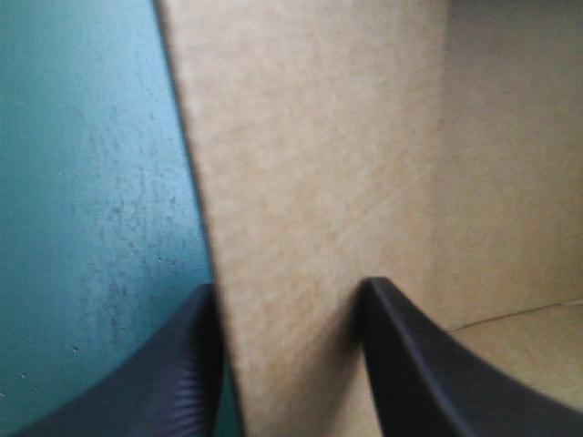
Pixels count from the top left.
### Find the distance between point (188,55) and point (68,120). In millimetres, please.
322mm.

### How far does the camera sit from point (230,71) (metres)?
0.07m.

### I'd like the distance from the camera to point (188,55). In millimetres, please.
61mm.

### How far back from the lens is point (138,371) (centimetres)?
8cm.

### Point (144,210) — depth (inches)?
13in.

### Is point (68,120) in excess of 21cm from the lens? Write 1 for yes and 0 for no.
1

